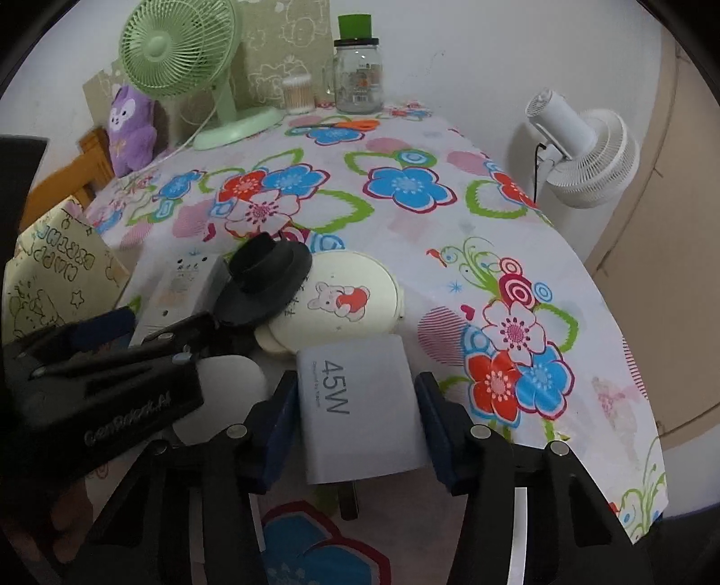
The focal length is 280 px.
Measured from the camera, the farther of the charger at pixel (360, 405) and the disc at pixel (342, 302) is the disc.
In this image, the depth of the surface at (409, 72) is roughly 415 millimetres.
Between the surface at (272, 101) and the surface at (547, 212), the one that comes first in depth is the surface at (272, 101).
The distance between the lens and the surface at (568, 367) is 121 millimetres.
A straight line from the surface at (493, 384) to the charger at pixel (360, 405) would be 70 millimetres long.
